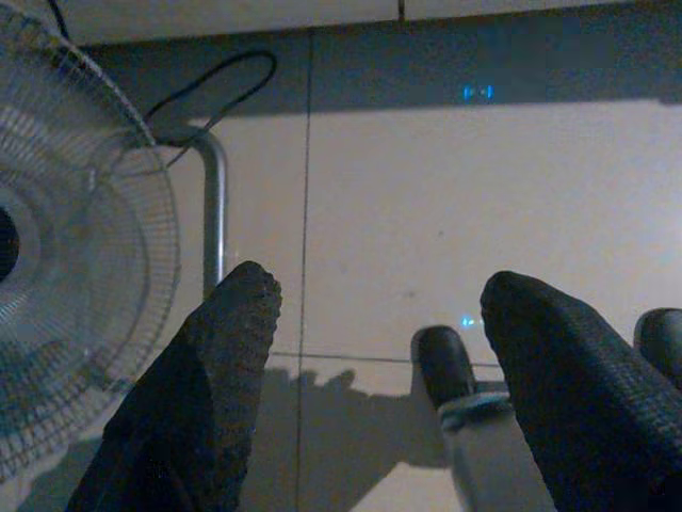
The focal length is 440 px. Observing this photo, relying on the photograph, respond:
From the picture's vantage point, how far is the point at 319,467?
0.658 metres

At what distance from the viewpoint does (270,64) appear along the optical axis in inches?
27.10

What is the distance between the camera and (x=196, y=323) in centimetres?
7.8

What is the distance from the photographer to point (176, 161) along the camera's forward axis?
700mm

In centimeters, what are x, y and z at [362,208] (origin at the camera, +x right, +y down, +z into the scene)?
(2.7, -7.4, 65.7)

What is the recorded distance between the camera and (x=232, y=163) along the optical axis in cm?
69.4

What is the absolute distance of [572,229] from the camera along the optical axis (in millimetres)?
607

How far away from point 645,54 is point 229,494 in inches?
30.08

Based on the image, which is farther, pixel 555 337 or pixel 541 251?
pixel 541 251

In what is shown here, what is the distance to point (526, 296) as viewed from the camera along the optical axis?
85 mm

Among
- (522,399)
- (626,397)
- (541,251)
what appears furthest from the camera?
(541,251)

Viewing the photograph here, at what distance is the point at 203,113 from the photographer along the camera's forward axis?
702mm

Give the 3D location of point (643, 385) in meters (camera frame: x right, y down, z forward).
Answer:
(0.043, 0.019, 0.062)

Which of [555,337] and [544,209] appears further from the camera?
[544,209]

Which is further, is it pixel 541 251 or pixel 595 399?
pixel 541 251

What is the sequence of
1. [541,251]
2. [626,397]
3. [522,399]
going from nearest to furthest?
[626,397]
[522,399]
[541,251]

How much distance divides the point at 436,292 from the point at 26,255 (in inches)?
19.44

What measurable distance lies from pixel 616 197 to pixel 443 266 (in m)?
0.257

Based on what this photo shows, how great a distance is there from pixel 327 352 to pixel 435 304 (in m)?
0.179

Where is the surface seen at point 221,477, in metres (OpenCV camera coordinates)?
(-0.020, 0.035, 0.068)

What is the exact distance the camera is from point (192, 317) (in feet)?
0.270

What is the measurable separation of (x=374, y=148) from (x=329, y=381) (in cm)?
36.2

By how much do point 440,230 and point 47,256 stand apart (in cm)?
48.5
